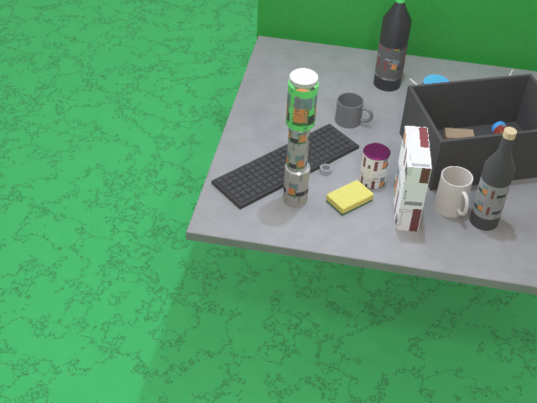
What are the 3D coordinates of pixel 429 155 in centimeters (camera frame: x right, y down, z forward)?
(39.6, -11.3, 201.1)

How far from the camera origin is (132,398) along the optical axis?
245.6 centimetres

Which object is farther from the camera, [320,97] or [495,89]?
[320,97]

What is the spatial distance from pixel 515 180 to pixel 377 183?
401 mm

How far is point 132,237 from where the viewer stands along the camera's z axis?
2.953m

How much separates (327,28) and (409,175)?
0.944 meters

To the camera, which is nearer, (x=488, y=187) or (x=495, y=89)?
(x=488, y=187)

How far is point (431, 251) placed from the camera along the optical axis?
2.073 metres

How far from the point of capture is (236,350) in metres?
2.600

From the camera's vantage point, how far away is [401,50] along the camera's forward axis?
2.490 metres

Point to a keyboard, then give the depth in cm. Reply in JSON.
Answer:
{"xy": [272, 164], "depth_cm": 227.7}

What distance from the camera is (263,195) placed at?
2.191 meters

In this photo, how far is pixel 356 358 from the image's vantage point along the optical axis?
2.594 meters

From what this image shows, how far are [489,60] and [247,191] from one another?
3.498ft

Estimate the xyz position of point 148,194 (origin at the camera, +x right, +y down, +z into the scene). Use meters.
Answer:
(-0.458, -0.027, 3.125)

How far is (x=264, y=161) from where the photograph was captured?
2.288 metres

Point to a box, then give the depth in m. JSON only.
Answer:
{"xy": [412, 178], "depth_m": 2.002}

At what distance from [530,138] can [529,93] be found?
0.250 metres

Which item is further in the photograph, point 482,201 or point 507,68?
point 507,68
